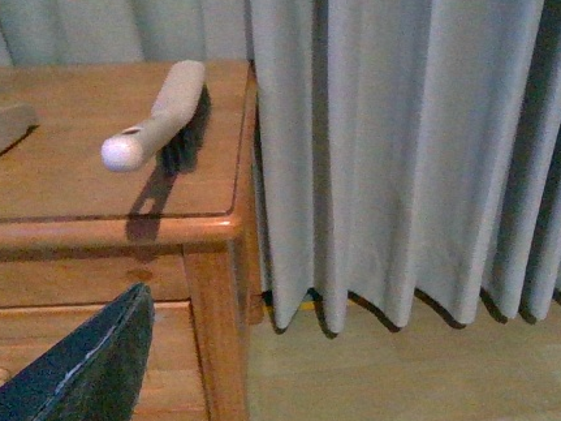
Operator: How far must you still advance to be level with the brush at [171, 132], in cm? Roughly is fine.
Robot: 29 centimeters
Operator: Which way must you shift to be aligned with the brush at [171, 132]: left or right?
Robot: left
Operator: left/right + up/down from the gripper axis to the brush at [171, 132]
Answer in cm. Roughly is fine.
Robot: left: 12 centimeters; down: 9 centimeters
